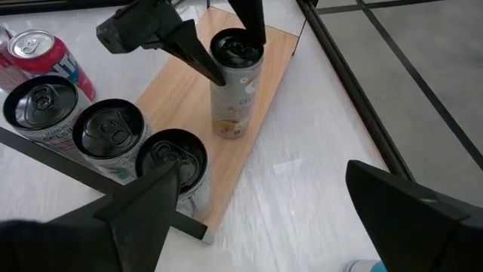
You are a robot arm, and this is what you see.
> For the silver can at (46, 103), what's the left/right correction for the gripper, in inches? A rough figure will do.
left by 7 inches
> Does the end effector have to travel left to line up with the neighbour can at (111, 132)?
yep
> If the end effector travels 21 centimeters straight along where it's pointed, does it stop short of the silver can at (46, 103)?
nope
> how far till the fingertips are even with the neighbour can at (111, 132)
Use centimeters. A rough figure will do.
9 centimeters
